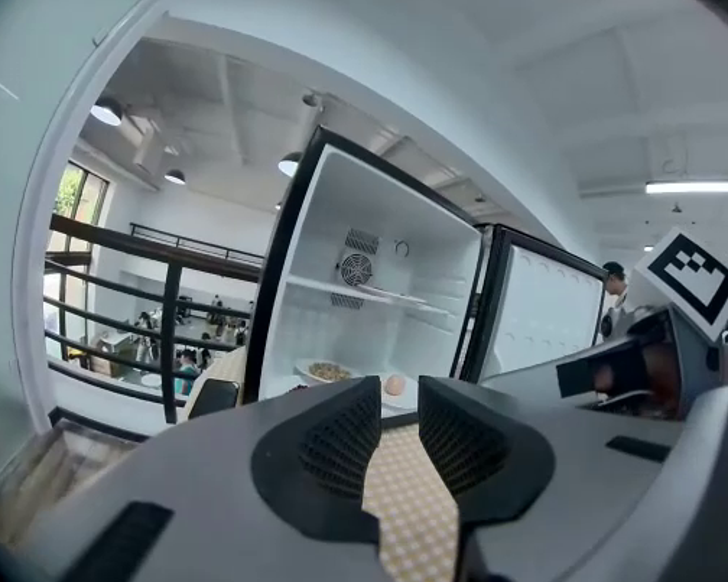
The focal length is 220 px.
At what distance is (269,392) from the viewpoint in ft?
1.146

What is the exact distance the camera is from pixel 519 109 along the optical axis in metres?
1.601

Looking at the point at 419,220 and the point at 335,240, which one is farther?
the point at 335,240

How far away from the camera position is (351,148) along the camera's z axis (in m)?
0.281

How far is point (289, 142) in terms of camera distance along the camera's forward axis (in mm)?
3678

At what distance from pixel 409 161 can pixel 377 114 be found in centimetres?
259.2

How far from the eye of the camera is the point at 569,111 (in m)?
1.413

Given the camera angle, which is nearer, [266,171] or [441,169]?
[441,169]

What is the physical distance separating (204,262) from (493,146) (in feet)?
7.628

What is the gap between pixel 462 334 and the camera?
17.82 inches

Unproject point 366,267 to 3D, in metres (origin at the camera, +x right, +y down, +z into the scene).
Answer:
(0.005, -0.058, 0.548)

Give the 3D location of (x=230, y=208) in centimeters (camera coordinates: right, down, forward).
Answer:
(-336.1, -193.9, 485.6)

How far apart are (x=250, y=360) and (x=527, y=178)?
9.228ft

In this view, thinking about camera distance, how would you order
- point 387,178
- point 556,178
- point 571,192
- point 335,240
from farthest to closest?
1. point 571,192
2. point 556,178
3. point 335,240
4. point 387,178

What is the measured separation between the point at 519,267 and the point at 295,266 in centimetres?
49.6

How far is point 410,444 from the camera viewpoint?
0.390 metres

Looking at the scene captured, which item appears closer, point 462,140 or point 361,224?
point 361,224

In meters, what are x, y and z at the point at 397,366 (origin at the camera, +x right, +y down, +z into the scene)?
(0.092, 0.215, 0.604)

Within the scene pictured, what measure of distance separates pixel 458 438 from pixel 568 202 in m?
4.141

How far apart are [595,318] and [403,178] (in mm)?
627

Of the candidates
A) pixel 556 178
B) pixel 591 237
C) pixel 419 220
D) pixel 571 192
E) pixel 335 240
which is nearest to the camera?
pixel 419 220

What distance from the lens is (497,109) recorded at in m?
1.487

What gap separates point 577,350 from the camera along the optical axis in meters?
0.411
